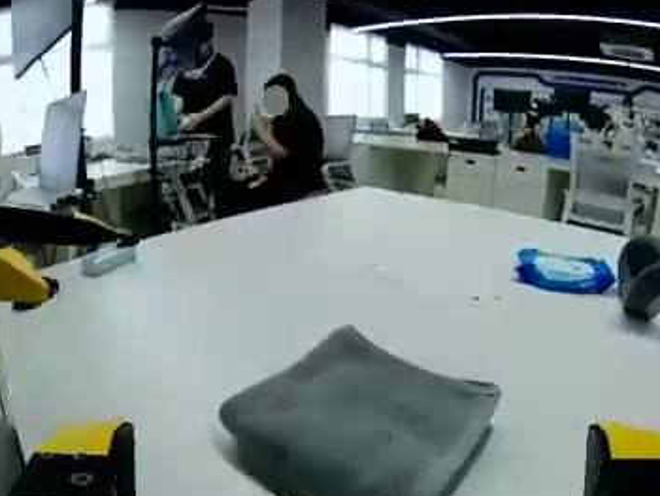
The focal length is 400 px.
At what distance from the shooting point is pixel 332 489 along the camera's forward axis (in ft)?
0.768

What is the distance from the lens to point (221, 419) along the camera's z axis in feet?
0.998

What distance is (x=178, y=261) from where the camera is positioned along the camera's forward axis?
0.728 metres

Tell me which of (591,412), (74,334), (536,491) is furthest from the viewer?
(74,334)

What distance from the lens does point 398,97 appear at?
6.245m

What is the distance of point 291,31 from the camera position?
4.229m

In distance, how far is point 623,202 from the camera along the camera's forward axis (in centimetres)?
207.6

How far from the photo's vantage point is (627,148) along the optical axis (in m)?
2.519

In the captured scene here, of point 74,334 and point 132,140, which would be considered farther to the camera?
point 132,140

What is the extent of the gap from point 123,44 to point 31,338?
4.811 m

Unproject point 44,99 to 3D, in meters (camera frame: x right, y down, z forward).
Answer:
(-3.183, -1.645, 3.348)

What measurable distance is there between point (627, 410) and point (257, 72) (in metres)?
4.935

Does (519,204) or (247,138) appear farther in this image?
(247,138)

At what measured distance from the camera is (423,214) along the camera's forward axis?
104.1cm

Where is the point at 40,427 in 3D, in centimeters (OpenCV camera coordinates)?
(-29.3, 17.7, 29.1)

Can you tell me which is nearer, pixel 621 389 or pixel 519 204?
pixel 621 389

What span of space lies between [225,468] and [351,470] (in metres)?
0.112

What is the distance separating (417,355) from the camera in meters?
0.435

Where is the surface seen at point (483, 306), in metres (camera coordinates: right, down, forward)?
(0.221, 0.084, 0.540)

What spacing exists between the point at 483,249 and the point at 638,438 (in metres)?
0.735

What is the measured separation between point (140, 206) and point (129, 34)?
294.0 cm

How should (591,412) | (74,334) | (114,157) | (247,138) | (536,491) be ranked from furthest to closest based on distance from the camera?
(247,138) → (114,157) → (74,334) → (591,412) → (536,491)

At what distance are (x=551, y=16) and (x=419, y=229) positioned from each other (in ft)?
16.713
